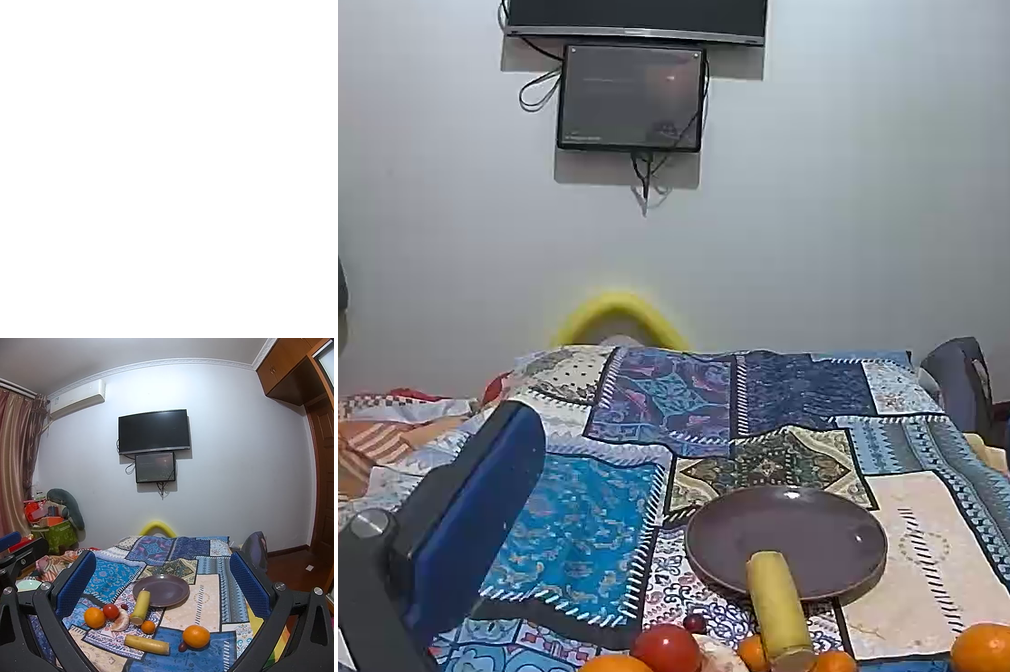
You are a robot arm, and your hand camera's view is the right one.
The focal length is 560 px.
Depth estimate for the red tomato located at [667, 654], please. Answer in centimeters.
35.5 cm
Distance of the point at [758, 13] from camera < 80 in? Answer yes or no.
yes
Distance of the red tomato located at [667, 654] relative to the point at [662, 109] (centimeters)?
132.8 cm
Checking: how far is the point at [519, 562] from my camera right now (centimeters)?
47.6 cm
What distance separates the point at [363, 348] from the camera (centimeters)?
161.1 cm
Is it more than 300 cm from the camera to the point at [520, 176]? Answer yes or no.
no
